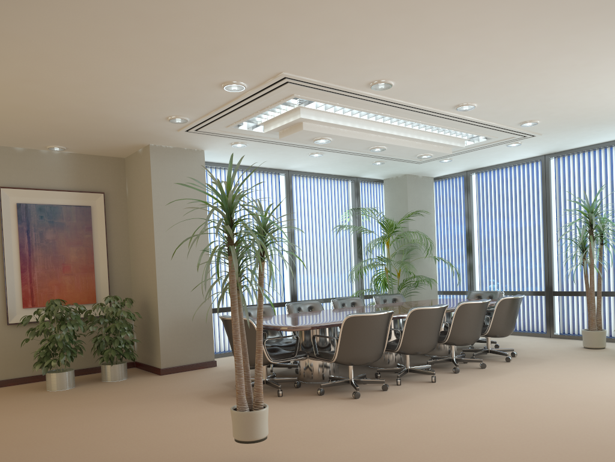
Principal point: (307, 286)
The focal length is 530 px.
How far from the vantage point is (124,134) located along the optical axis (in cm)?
641

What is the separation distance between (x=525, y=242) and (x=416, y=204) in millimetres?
2103

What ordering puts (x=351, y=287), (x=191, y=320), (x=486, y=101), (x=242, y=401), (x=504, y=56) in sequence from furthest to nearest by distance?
1. (x=351, y=287)
2. (x=191, y=320)
3. (x=486, y=101)
4. (x=504, y=56)
5. (x=242, y=401)

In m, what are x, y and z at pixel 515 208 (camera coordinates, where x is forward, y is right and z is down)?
(9.32, 3.65, -1.39)

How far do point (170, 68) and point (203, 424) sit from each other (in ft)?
9.98

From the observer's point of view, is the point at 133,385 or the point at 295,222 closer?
the point at 133,385

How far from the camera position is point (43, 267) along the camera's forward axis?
6960mm

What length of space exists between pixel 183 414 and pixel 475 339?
358cm

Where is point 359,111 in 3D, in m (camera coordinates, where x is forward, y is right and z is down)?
(5.97, 0.59, -1.98)

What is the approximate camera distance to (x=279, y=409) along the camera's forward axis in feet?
16.4

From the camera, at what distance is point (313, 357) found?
223 inches

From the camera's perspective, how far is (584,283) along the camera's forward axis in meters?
8.50

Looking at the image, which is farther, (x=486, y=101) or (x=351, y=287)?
(x=351, y=287)

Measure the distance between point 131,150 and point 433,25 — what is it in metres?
4.70

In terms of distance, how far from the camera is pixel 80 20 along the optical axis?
3.56m

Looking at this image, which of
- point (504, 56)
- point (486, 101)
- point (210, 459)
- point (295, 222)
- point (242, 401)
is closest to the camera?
point (242, 401)

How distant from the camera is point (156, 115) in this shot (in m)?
5.73

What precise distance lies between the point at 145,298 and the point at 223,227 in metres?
4.27

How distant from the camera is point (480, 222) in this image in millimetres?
9969

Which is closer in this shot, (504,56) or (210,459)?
(210,459)

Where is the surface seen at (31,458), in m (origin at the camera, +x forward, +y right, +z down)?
(3.91, -2.04, 1.26)

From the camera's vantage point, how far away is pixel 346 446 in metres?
3.87

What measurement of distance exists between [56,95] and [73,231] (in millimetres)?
2570
